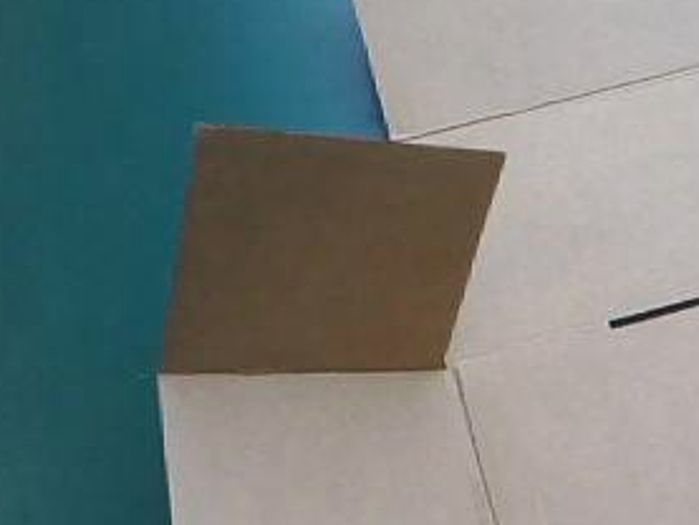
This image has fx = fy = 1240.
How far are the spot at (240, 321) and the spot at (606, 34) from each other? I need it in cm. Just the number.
20.5
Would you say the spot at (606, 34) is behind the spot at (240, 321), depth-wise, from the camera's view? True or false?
true
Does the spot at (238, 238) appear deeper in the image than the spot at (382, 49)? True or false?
false
